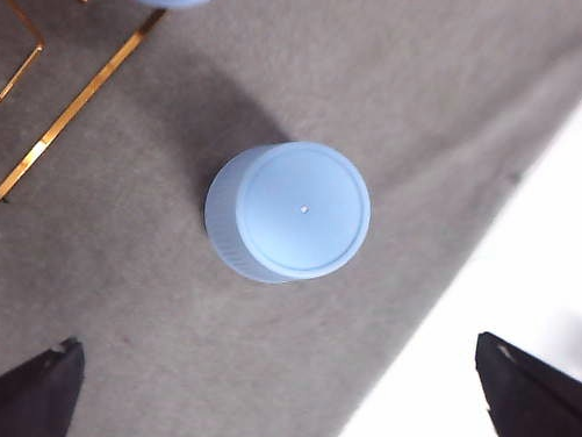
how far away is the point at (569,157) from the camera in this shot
It's 37.6 centimeters away.
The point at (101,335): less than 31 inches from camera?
yes
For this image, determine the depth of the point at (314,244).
Its depth is about 21.6 centimeters.
